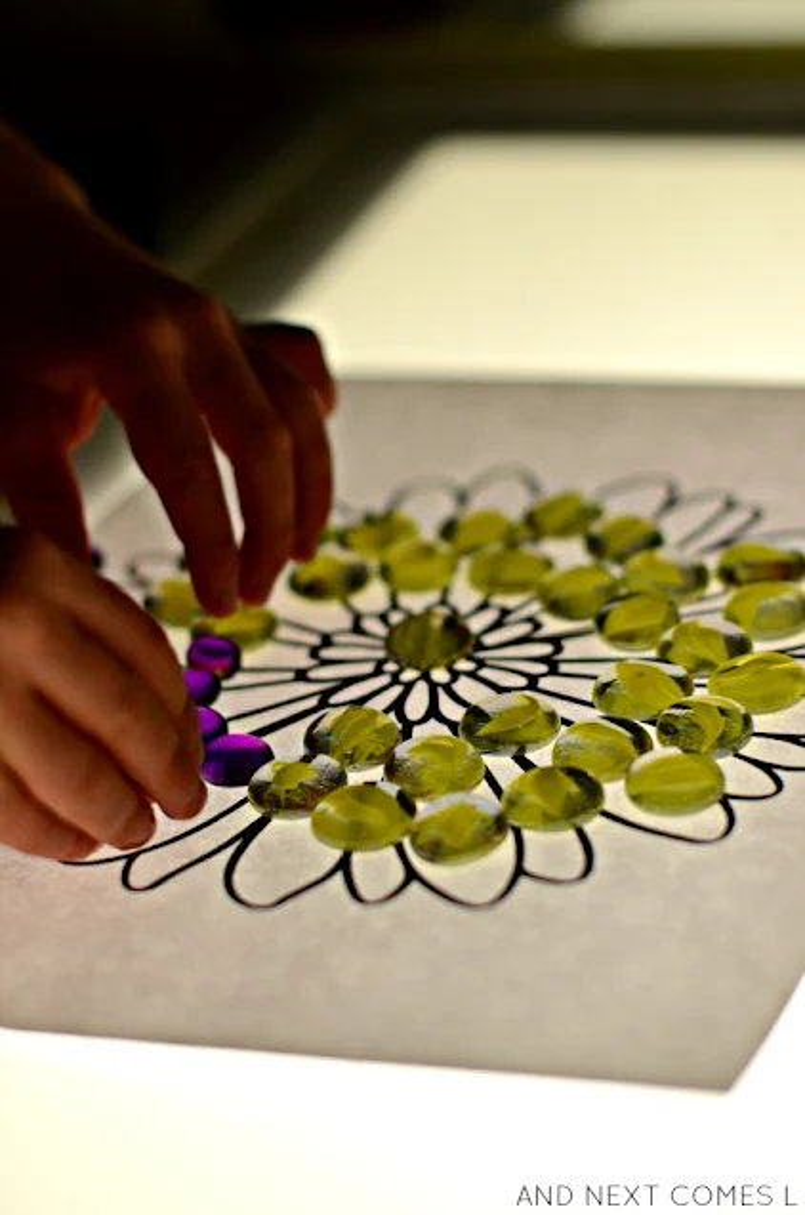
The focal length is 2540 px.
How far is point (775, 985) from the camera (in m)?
0.398
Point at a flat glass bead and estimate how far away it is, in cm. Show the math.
Pixel: (510, 723)
Edge pixels: (458, 729), (559, 720)
Size in pixels = √((559 − 458)² + (729 − 720)²) = 101 px
True size ≈ 1.8 cm
Depth = focal length × true size / size in pixels = 2540 × 1.8 / 101 = 45.3 cm
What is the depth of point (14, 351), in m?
0.487
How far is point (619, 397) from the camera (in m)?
0.600
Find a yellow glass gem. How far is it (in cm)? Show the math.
Pixel: (639, 689)
Edge pixels: (594, 697), (691, 679)
Size in pixels = √((691 − 594)² + (697 − 679)²) = 99 px
True size ≈ 1.8 cm
Depth = focal length × true size / size in pixels = 2540 × 1.8 / 99 = 46.2 cm
